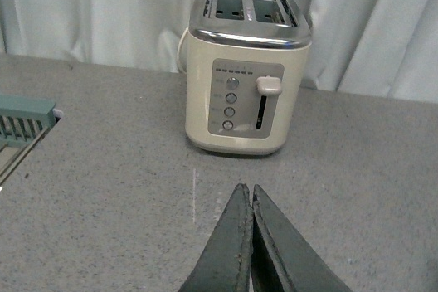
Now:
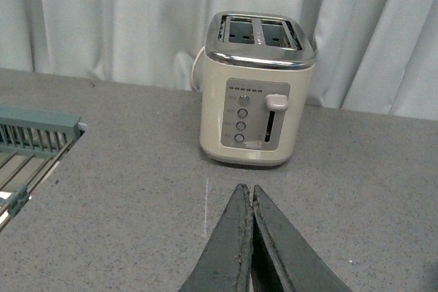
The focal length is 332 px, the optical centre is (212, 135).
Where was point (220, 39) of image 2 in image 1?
[206, 15]
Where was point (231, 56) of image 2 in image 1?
[218, 34]
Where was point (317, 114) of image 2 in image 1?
[312, 98]
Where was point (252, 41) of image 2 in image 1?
[242, 18]
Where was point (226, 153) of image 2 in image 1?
[213, 141]
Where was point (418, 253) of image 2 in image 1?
[421, 249]
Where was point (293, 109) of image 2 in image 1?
[286, 92]
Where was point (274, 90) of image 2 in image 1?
[266, 71]
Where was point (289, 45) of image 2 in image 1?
[282, 21]
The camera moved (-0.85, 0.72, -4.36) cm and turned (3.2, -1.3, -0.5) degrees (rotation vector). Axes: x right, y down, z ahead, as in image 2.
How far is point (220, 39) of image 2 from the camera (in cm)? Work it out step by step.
Match in image 1: (206, 15)
Lens distortion: small
With the camera's turn undone = (206, 15) rotated by (-3.2, 1.3, 0.5) degrees = (215, 36)
Parallax in x = 215 − 220 = -5 px, too small to triangulate
Estimated depth ≈ 49.5 cm
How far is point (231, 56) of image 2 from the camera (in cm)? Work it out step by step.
Match in image 1: (218, 34)
Lens distortion: small
With the camera's turn undone = (218, 34) rotated by (-3.2, 1.3, 0.5) degrees = (226, 54)
Parallax in x = 226 − 231 = -5 px, too small to triangulate
Estimated depth ≈ 42.4 cm
